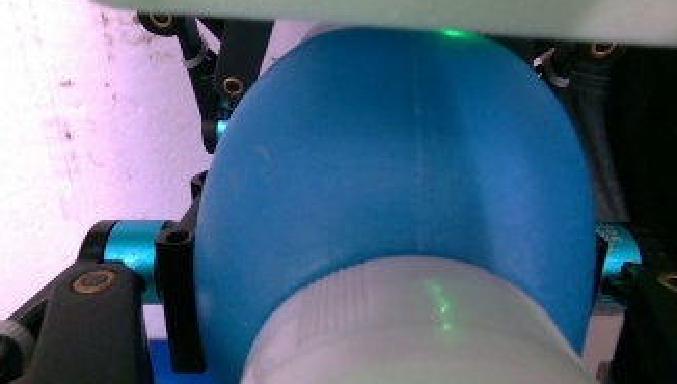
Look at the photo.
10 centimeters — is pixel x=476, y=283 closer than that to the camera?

Yes.

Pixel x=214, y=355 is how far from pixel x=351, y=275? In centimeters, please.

Estimated: 3.5 centimeters.

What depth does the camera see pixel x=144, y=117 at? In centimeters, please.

It's about 26.9 centimeters away.

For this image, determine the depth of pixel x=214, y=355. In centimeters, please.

It's roughly 8.5 centimeters from the lens.

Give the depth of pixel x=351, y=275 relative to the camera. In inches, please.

2.8 inches.

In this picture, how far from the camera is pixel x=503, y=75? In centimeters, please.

I'd say 8.2 centimeters.

